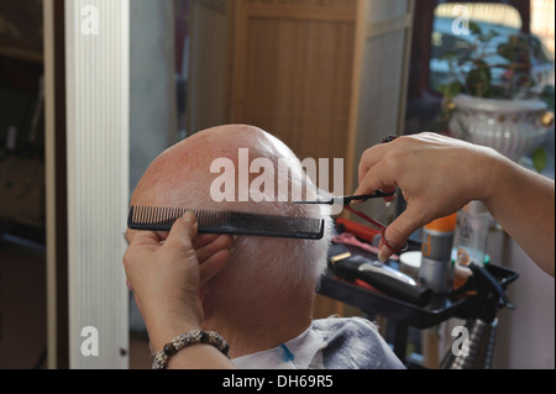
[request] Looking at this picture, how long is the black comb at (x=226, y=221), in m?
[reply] Approx. 0.182 m.
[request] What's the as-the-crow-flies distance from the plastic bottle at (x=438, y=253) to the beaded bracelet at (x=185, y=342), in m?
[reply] Approx. 0.698 m.
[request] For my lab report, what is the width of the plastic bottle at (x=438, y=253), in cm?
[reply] Approx. 4.3 cm.
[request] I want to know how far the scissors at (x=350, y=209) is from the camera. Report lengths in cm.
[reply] Approx. 92.0 cm.
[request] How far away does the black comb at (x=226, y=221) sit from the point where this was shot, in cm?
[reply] Approx. 86.2 cm.
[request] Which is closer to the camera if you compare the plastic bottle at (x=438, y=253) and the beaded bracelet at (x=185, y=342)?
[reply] The beaded bracelet.
